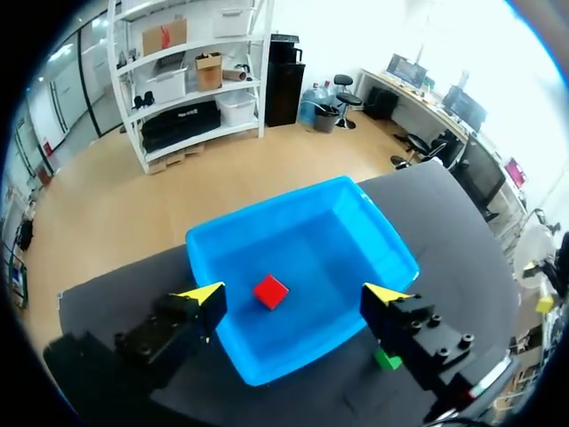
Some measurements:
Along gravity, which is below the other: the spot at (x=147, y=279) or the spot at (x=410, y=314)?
The spot at (x=147, y=279)

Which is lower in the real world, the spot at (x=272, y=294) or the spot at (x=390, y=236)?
The spot at (x=272, y=294)

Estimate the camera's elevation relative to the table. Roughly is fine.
241 mm

